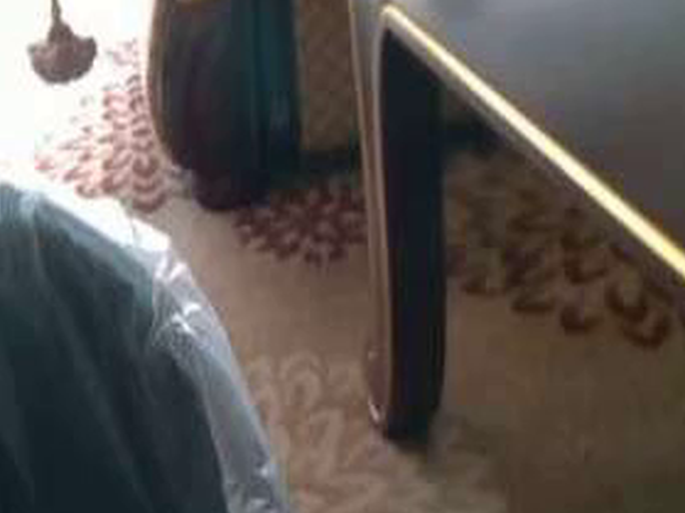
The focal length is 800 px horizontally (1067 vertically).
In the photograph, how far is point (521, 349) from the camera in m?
0.878

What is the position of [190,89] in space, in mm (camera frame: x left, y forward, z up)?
(215, 1122, 172)

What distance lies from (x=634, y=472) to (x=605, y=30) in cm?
45.0

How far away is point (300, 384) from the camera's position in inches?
33.30

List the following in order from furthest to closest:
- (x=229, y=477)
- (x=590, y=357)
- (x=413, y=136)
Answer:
1. (x=590, y=357)
2. (x=413, y=136)
3. (x=229, y=477)

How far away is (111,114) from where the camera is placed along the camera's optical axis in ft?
5.001

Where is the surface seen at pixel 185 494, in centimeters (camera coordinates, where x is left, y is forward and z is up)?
(4.2, 20.5, -4.7)

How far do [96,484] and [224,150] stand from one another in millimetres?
962

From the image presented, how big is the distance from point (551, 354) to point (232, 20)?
1.746 feet

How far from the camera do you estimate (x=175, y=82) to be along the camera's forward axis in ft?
3.682

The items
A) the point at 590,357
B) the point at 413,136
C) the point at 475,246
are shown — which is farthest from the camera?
the point at 475,246

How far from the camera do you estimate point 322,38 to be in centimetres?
114.7

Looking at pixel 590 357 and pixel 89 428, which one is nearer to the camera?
pixel 89 428

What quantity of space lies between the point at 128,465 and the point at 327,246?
34.22 inches

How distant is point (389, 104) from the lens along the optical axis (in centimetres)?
66.5

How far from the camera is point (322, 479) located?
733mm

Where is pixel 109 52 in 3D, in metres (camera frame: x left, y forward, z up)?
(0.544, 1.851, 0.352)

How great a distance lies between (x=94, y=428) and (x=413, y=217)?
1.642 feet

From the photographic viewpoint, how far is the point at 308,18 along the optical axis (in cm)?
113.4

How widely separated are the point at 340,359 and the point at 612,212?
535mm

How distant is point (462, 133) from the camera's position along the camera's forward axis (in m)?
1.280

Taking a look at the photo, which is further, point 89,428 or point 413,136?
point 413,136

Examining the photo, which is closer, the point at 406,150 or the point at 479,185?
the point at 406,150
